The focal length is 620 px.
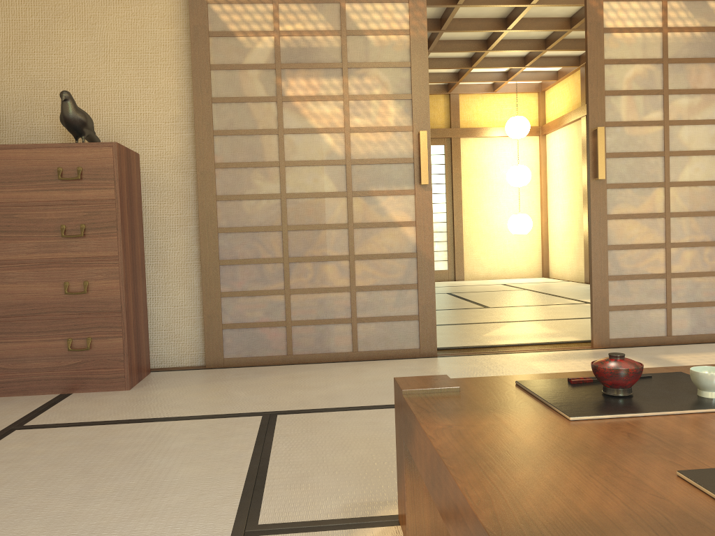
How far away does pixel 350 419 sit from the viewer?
7.75 feet

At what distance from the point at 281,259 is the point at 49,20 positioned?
1848mm

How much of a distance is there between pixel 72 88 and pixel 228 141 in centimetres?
93

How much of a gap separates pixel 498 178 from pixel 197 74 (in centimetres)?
702

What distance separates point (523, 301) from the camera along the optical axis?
6.36 metres

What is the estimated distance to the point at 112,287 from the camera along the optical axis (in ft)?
9.71

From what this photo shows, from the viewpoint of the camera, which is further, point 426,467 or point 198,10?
point 198,10

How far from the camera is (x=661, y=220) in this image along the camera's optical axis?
3.67m

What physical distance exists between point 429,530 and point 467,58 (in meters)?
7.63

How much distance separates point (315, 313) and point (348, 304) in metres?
0.20

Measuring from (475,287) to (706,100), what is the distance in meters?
4.75

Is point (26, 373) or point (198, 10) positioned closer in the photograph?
point (26, 373)

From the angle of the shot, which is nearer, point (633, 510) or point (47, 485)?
point (633, 510)

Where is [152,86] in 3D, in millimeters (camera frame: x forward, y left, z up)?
(3504, 1160, 1029)

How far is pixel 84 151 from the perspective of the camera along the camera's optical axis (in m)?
2.92

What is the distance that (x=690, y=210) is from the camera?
3.68 metres

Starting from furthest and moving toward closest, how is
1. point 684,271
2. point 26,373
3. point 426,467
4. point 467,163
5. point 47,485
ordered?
point 467,163 > point 684,271 > point 26,373 > point 47,485 > point 426,467

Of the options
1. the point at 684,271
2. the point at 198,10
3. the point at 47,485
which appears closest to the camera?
the point at 47,485

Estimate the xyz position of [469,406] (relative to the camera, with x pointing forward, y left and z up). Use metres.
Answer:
(1.24, -0.23, -0.28)

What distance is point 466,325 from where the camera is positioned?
4.76 meters

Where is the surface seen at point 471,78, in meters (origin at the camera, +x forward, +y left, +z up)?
(8.86, -1.63, 2.71)

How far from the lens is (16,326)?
2930 mm

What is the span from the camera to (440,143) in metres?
9.59
